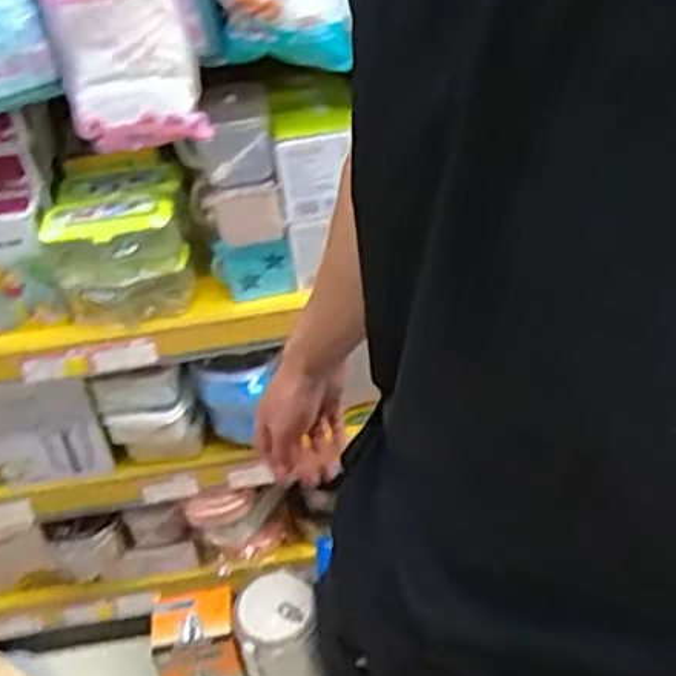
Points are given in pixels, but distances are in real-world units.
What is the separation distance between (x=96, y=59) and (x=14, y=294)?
363 mm

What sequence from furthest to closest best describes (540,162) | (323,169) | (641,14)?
(323,169)
(540,162)
(641,14)

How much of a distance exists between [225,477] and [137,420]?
18.9cm

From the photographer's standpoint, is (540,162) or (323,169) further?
(323,169)

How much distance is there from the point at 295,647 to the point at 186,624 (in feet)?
0.602

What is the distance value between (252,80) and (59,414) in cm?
55.9

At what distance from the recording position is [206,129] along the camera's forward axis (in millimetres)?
1036

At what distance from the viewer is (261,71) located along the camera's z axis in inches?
45.22

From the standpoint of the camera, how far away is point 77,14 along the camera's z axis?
936 millimetres

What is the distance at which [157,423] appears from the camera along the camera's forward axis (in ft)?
4.069

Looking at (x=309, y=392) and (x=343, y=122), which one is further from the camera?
(x=343, y=122)

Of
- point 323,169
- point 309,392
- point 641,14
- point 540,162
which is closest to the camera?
point 641,14

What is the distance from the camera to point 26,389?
49.04 inches

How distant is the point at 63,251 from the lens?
1.126m

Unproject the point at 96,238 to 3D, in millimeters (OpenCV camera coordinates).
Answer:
(-301, -124, 1077)

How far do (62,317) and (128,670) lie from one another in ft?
2.133

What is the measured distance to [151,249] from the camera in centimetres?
111.5

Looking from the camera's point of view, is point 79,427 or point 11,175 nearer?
point 11,175

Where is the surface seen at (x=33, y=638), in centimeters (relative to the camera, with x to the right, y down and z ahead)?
(-51.2, 50.2, 148.4)

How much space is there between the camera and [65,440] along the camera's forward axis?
130.6cm

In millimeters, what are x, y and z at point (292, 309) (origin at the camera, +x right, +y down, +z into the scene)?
(-66, -42, 1254)

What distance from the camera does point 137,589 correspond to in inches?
58.38

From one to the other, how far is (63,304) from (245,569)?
1.897 ft
